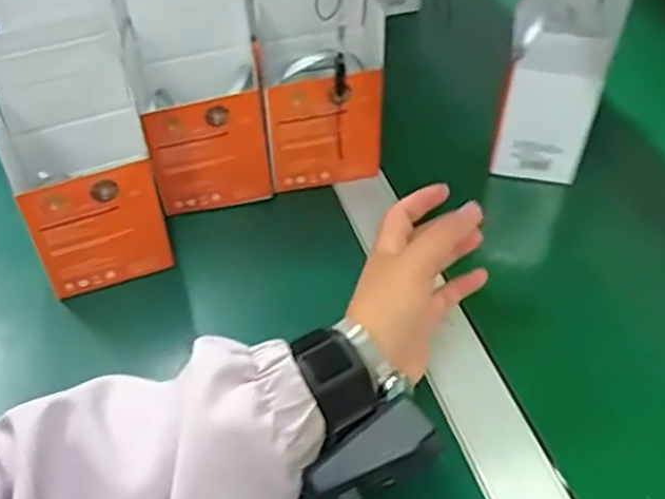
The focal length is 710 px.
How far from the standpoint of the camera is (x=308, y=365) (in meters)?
0.387

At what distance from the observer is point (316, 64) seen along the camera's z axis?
0.526 metres

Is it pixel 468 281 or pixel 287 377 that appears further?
pixel 468 281

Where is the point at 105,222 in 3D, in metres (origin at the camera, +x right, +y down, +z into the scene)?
(-0.151, -0.018, 0.465)

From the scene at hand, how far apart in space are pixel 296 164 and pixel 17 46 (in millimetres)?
222

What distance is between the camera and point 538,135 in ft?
1.827

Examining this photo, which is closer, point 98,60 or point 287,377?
point 287,377

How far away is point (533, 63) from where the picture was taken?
1.681 feet

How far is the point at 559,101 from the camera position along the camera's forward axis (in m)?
0.533

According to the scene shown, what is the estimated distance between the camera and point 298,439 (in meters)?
0.368

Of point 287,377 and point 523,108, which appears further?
point 523,108

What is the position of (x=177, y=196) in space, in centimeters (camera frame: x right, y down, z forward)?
(-11.9, -4.1, 54.1)

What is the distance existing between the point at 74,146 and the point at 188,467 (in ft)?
0.839

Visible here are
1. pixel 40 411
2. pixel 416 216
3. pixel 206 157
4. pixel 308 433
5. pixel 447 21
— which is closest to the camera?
pixel 40 411

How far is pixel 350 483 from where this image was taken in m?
0.364

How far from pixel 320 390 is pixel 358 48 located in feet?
1.020

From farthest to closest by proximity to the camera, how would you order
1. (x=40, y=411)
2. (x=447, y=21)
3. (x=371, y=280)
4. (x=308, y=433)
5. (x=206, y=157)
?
(x=447, y=21) > (x=206, y=157) > (x=371, y=280) > (x=308, y=433) > (x=40, y=411)

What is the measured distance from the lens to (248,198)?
0.564 m

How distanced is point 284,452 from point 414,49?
581 mm

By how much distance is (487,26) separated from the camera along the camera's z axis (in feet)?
2.723

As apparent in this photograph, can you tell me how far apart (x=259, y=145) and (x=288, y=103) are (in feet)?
0.132

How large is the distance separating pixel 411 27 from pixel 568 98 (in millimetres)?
313

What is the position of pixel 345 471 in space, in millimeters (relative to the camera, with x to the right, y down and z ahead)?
(6, 110, 364)
